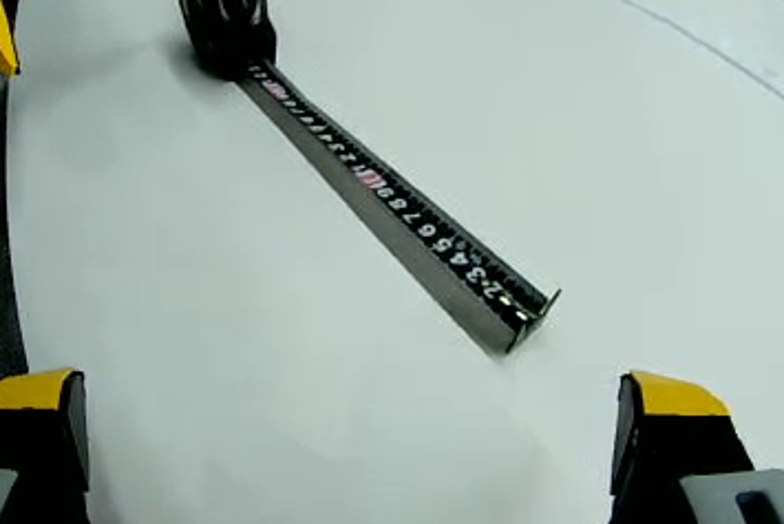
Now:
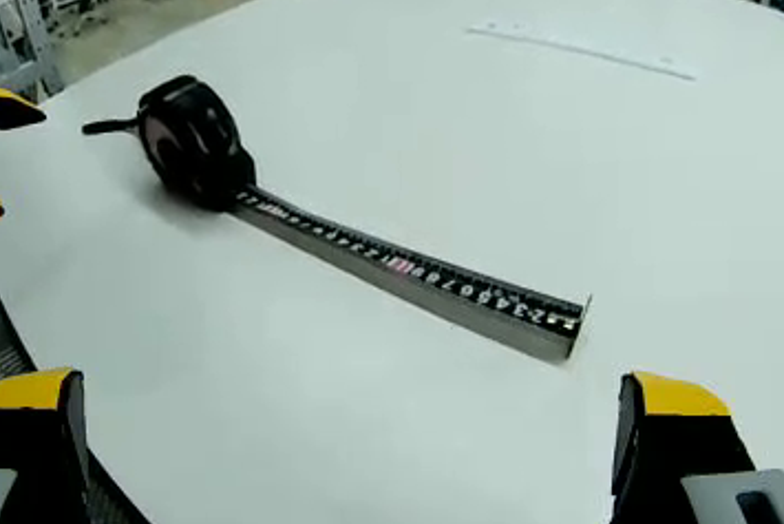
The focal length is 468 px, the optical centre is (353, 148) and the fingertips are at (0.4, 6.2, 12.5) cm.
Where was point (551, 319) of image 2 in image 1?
[505, 299]
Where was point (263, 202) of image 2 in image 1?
[271, 79]
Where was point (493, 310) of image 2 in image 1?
[445, 264]
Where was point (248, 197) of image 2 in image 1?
[259, 72]
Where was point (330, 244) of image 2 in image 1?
[313, 137]
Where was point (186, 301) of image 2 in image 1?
[157, 156]
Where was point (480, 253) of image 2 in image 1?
[472, 204]
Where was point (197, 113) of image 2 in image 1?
out of view
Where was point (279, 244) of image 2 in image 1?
[269, 125]
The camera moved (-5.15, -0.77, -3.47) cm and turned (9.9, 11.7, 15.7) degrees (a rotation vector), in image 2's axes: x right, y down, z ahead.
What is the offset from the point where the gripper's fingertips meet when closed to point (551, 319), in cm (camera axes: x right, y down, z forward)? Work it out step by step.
In image 1: (505, 299)
Lens distortion: too large to triangulate
Depth ≈ 19.8 cm
Right of the camera ≈ 9.4 cm
Down from the camera ≈ 8.1 cm
Offset = (right, down, depth) − fingertips = (9.4, 8.1, 19.8) − (0.4, 6.2, 12.5) = (9.0, 1.9, 7.3) cm
Would closing now pinch that exact spot? no
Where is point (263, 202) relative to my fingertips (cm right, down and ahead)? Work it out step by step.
In image 1: (271, 79)
Lens distortion: small
Corrected for the turn = (271, 79) rotated by (-9.9, -11.7, -15.7) degrees = (164, 198)
Shift in x = 164 − 263 = -99 px
Pixels from centre = 164 − 353 = -189 px
Depth = (focal length × move right − pixels from centre × move ahead) / shift = (468 × (-5.15) − (-189) × (-3.47)) / (-99) = (-2410.2 − 655.83) / (-99) = -3066.03 / (-99) = 31.0 cm
Right of the camera = (x − centre x) × depth / focal length = (263 − 353) × 31.0 / 468 = -6.0 cm
Down from the camera = (y − centre y) × depth / focal length = (202 − 148) × 31.0 / 468 = 3.6 cm
Offset = (right, down, depth) − fingertips = (-6.0, 3.6, 31.0) − (0.4, 6.2, 12.5) = (-6.4, -2.6, 18.5) cm
Would closing now pinch that exact spot? no
